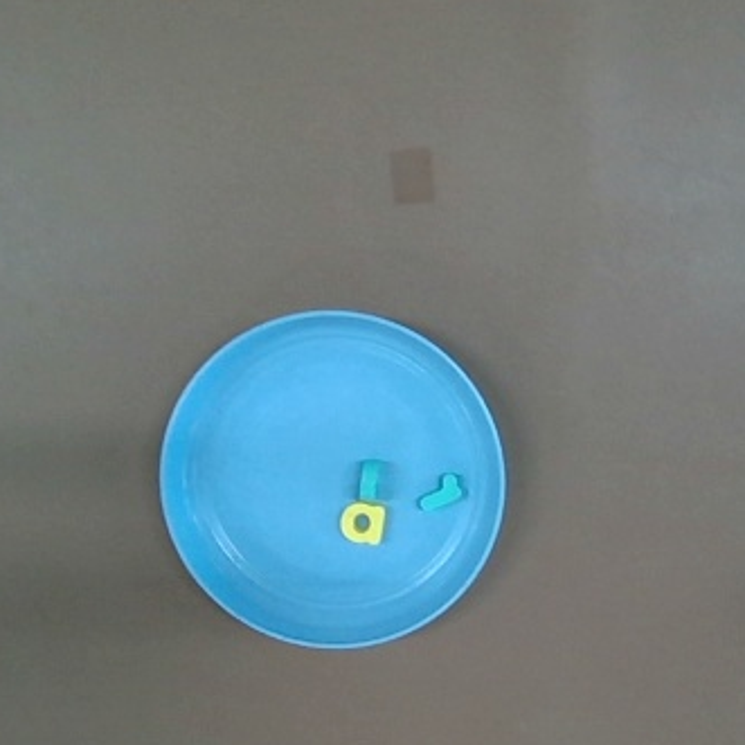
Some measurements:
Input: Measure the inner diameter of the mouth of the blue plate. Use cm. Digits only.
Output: 18.8
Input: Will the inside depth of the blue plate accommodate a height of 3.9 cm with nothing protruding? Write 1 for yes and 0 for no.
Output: 0
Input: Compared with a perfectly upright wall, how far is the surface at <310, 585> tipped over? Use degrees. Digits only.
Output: 80
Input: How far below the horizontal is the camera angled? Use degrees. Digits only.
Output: 84
